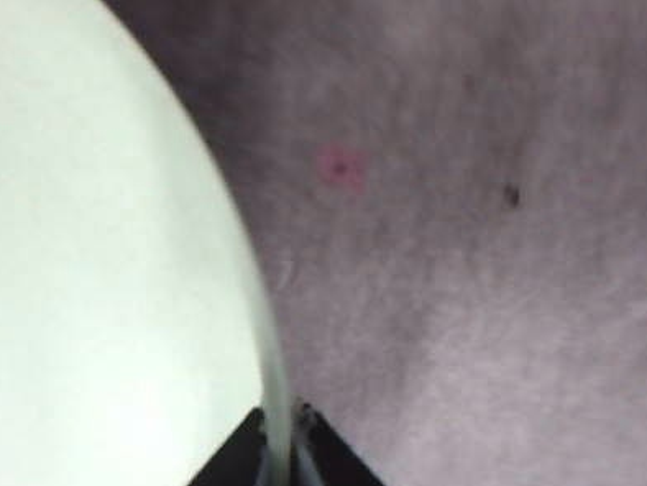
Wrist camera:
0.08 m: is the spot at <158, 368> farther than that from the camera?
yes
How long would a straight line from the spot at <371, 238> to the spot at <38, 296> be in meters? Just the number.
0.079
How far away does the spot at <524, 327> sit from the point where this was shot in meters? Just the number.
0.169
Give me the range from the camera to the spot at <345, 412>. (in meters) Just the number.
0.179
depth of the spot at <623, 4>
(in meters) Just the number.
0.155
